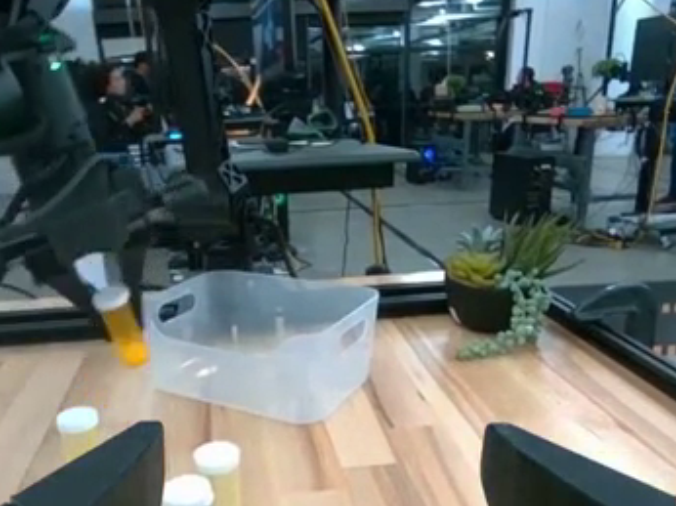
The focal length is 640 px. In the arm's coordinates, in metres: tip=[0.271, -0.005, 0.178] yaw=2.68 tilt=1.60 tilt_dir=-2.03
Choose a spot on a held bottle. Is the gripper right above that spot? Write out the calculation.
Held bottle: pixel (122, 325)
Spot straight below the gripper: below the image
Gap right in the image ≈ -0.127 m
Gap up in the image ≈ 0.361 m
Image right, in the arm's axes = (cos(yaw), sin(yaw)) = (cos(2.68), sin(2.68)) = (-0.895, 0.445)
Image up, in the arm's axes = (-sin(yaw), cos(yaw)) = (-0.445, -0.895)
Move = gap right × image right + gap up × image up = -0.127 × (-0.895, 0.445) + 0.361 × (-0.445, -0.895) = (-0.047, -0.380) m
Goal = tip + move = (0.271, -0.005) + (-0.047, -0.380) = (0.224, -0.385) m
Distance to move = √((-0.047)² + (-0.380)²) = 0.383 m
Lined up (within 0.02 m)? 0.383 ≥ 0.02, so no
